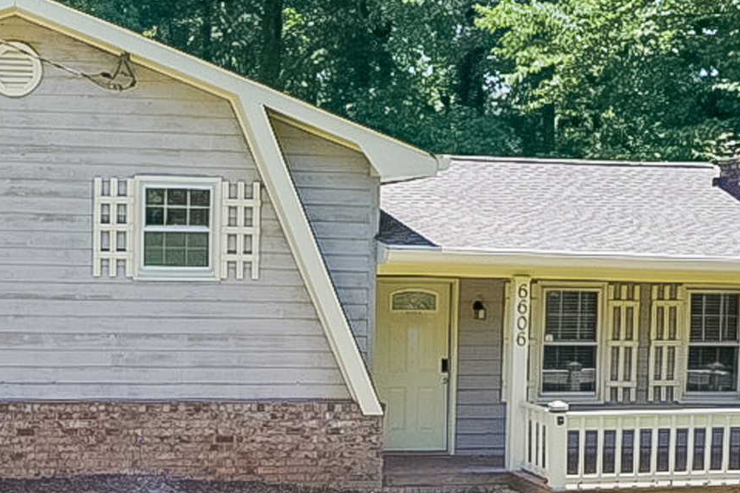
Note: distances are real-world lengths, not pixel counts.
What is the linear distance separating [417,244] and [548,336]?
274 centimetres

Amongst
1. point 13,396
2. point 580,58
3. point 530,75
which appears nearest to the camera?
point 13,396

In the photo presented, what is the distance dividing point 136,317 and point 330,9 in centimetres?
1946

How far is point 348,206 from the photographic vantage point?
12013 millimetres

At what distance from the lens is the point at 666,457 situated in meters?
12.8

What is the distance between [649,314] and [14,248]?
24.5ft

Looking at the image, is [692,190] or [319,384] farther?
[692,190]

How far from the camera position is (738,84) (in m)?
24.0

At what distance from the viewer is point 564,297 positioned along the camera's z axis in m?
14.0

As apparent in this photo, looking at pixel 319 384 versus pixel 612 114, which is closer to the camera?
pixel 319 384

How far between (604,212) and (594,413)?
127 inches

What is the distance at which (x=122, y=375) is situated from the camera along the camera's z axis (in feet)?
37.4

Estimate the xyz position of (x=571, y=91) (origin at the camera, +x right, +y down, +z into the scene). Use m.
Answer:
(4.39, -3.42, 26.22)

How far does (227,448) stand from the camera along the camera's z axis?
11571 millimetres

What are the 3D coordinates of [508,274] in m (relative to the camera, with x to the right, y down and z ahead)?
(1.48, 0.30, 12.86)

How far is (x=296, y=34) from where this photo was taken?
100 feet

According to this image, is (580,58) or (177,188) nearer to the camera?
(177,188)

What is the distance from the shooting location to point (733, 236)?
13.9 metres

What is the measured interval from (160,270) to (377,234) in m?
2.29

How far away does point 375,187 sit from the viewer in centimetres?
1211

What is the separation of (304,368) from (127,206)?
95.1 inches

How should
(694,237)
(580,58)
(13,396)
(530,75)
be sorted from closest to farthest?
(13,396)
(694,237)
(580,58)
(530,75)

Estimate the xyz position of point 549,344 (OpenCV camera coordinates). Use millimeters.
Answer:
(2068, 1141, 13904)
